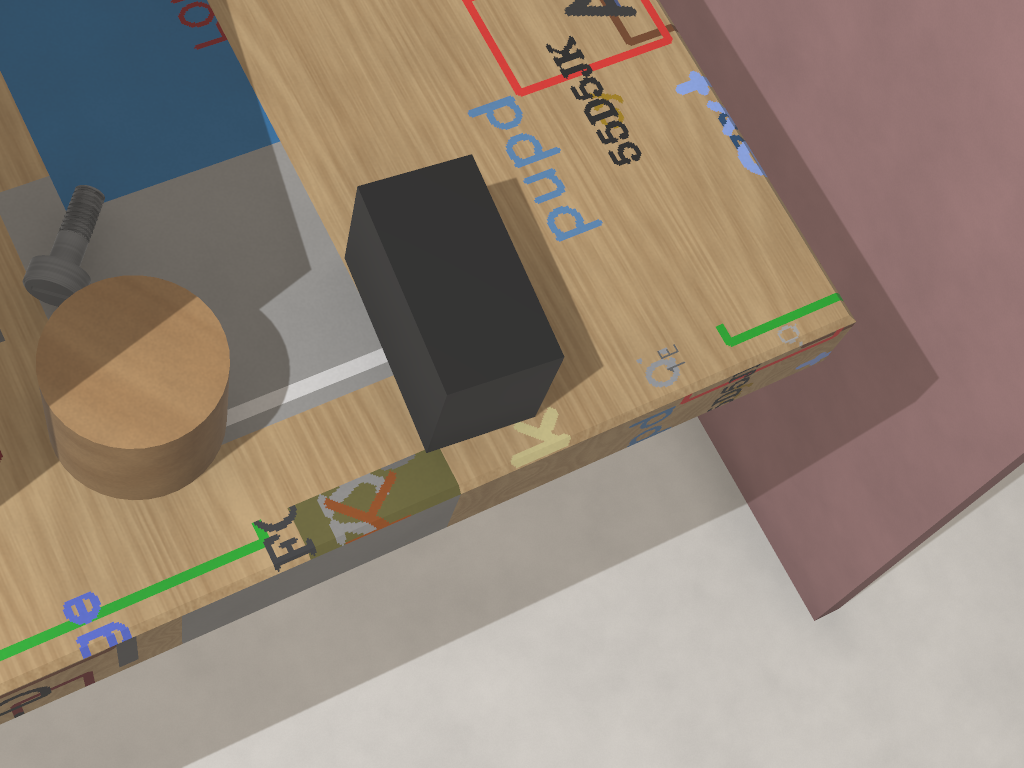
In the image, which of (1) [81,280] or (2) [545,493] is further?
(2) [545,493]

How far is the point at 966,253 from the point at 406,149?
43.7 cm

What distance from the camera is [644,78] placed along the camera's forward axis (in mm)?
481

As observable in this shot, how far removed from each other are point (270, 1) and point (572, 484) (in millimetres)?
688

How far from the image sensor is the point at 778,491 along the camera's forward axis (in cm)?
109.5

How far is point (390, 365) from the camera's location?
0.43 metres

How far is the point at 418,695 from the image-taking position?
3.461 ft

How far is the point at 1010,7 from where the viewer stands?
727 mm

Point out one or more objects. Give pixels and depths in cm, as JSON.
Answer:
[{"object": "block", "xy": [450, 302], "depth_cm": 40.1}, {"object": "cylinder", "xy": [134, 386], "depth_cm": 38.3}]

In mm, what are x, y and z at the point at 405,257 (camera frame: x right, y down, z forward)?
(-25, -30, 404)

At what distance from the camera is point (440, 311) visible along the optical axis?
0.40m

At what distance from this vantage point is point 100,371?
38.3cm

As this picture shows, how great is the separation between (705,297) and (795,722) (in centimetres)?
68.9

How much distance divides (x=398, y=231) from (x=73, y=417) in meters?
0.09

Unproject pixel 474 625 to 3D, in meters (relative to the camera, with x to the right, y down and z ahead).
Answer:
(-0.024, 0.152, 1.079)

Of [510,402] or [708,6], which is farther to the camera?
[708,6]

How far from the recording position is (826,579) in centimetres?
108.1

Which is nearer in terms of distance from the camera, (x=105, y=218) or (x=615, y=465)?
(x=105, y=218)
